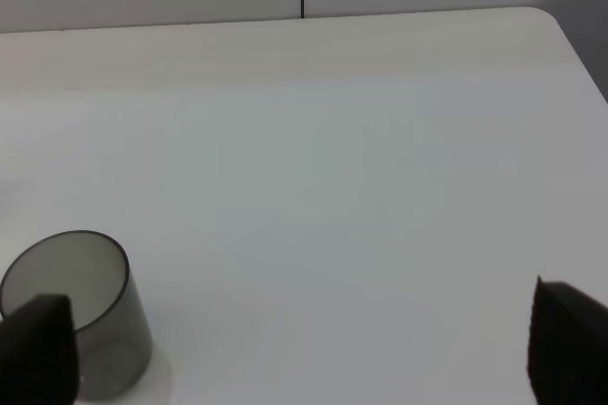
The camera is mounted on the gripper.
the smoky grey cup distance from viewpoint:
39.5 cm.
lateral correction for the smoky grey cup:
Left.
